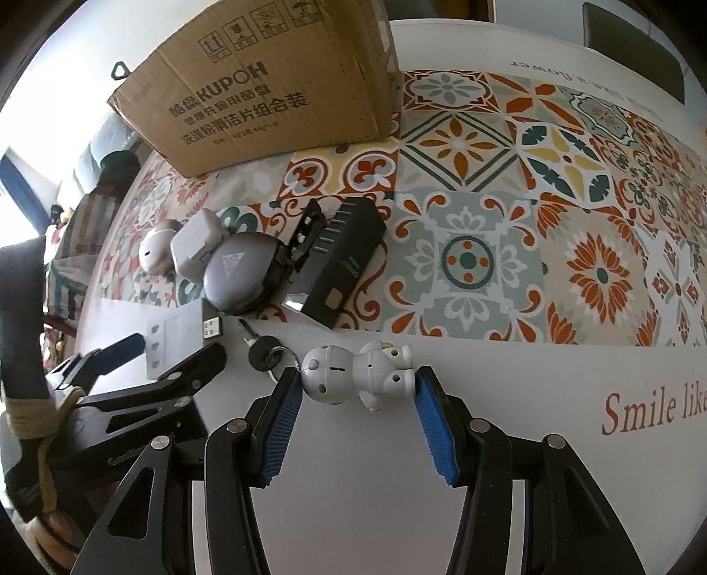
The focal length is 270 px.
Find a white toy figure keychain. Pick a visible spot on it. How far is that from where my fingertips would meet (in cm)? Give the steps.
Where the fingertips would meet: pixel (360, 379), depth ≈ 12.9 cm
White toy figure keychain: pixel (335, 376), depth ≈ 10.8 cm
Forward = object depth − fingertip depth = 10.8 − 12.9 = -2.1 cm
Right of the fingertips ≈ -1.0 cm
Down from the fingertips ≈ -0.7 cm
Distance = √(forward² + right² + down²) = √((-2.1)² + (-1.0)² + (-0.7)²) = 2.4 cm
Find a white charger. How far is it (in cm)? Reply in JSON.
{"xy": [202, 234], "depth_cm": 16.3}
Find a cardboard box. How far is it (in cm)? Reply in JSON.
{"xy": [212, 106], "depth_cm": 14.8}
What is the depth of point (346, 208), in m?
0.141
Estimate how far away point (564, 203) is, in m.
0.134
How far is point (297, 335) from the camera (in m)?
0.154
